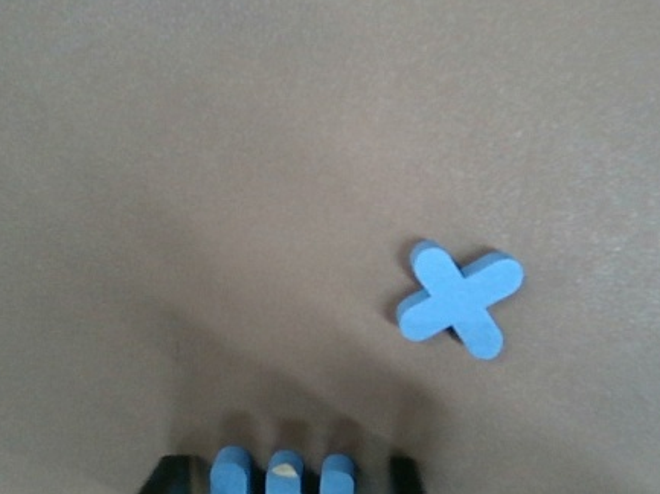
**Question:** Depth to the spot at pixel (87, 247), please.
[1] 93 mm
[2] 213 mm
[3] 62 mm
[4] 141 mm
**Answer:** 4

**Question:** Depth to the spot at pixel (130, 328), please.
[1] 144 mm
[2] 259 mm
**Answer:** 1

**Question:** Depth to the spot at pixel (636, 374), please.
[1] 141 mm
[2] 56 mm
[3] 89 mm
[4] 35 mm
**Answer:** 1

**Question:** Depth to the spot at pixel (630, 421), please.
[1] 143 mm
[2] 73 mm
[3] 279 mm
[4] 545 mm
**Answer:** 1

